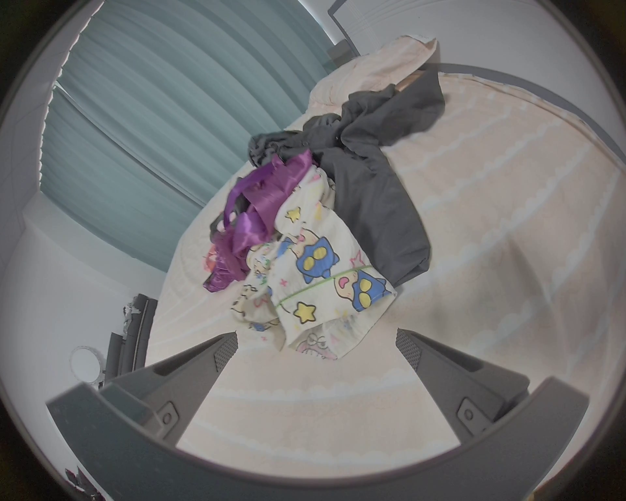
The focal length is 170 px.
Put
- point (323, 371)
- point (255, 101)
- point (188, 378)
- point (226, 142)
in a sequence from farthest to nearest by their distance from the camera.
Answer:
point (226, 142) > point (255, 101) > point (323, 371) > point (188, 378)

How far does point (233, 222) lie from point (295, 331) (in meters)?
0.192

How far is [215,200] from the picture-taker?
99.3 centimetres

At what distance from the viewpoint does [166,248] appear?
1829 millimetres

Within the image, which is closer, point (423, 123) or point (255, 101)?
point (423, 123)

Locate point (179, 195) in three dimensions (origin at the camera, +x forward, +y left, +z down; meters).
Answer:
(1.369, 1.327, -0.557)

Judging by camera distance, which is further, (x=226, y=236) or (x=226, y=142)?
(x=226, y=142)

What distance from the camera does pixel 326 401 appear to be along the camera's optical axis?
5.62 inches

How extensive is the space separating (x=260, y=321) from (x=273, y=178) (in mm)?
203

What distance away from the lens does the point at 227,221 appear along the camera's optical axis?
0.280 m

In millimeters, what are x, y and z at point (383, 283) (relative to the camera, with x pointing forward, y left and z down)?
(151, -67, 31)

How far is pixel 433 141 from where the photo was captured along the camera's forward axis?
0.218 metres

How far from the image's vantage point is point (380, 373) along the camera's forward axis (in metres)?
0.131

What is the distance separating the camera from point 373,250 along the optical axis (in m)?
0.177

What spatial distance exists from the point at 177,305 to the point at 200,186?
4.152ft

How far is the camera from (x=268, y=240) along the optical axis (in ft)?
0.767

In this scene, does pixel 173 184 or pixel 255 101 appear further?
pixel 173 184

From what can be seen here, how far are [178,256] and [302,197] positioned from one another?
1.246 meters

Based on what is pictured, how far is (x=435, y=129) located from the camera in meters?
0.225

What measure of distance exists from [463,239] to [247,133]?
59.69 inches

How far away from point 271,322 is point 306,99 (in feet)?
4.959

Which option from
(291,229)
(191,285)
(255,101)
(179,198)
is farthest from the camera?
(179,198)

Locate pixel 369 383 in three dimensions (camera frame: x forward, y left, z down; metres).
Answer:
(0.132, -0.054, 0.127)
